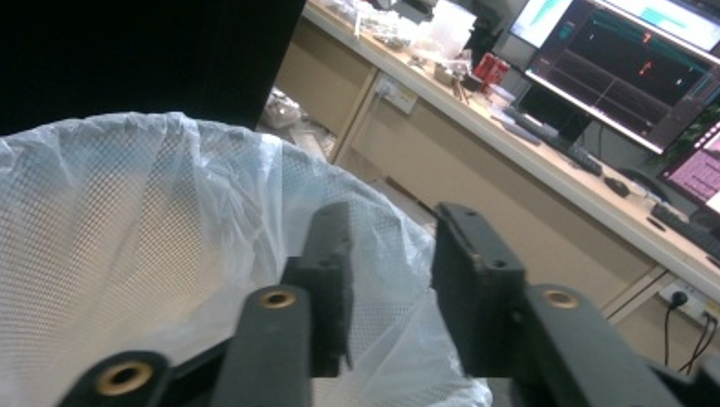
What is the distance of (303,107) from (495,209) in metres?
0.885

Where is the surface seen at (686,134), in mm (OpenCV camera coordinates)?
(1145, -241, 1400)

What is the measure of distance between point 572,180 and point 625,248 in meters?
0.266

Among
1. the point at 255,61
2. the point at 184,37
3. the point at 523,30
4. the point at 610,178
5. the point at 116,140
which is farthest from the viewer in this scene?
the point at 523,30

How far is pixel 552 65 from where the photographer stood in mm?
1502

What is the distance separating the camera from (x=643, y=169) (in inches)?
59.47

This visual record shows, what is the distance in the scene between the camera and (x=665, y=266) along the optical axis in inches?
46.74

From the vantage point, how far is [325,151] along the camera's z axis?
5.379 ft

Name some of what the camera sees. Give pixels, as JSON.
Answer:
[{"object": "pale blue bag", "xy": [107, 228]}]

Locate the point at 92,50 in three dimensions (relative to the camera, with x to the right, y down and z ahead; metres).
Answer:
(-0.558, -0.319, 0.822)

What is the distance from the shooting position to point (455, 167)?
1.450 meters

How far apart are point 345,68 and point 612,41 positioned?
95.5 cm

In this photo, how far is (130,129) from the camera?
0.233 m

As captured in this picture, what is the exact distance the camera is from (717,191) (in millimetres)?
1348

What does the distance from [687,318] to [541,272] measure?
1.365ft

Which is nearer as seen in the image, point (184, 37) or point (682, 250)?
point (184, 37)

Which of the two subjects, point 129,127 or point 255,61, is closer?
point 129,127

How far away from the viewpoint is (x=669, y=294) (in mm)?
1200
